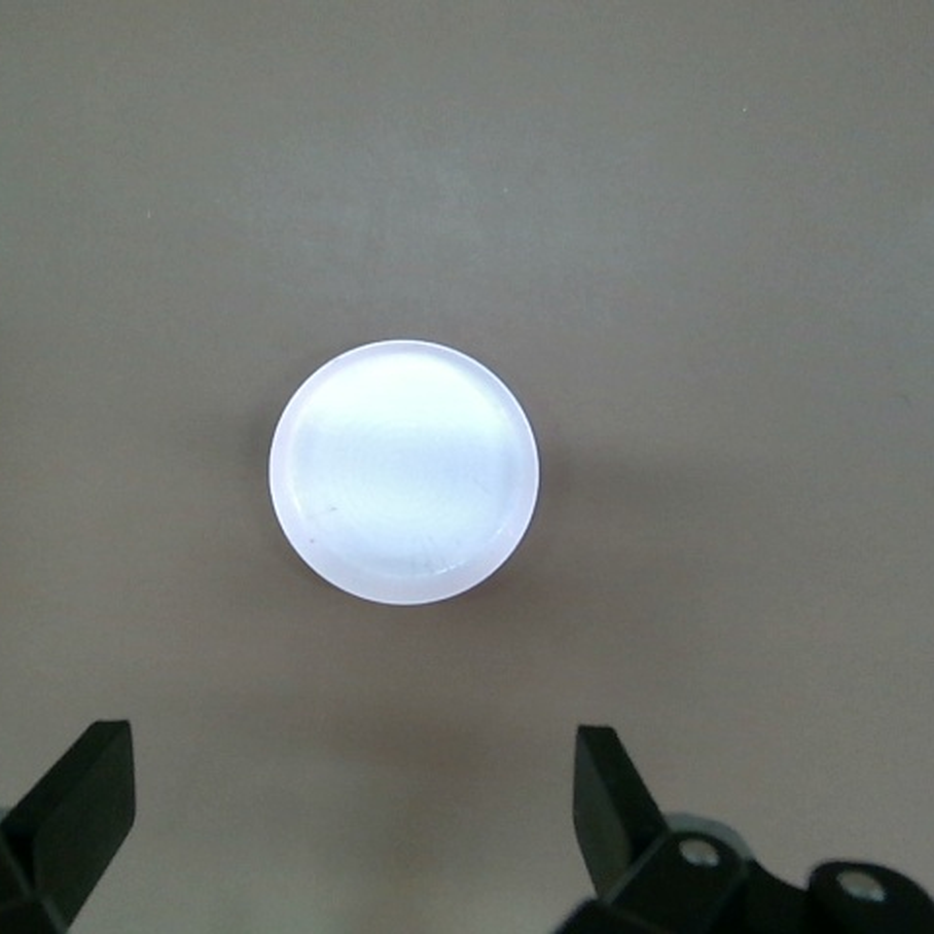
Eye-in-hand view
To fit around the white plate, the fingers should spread 18.5 cm.
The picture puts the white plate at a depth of 53.6 cm.
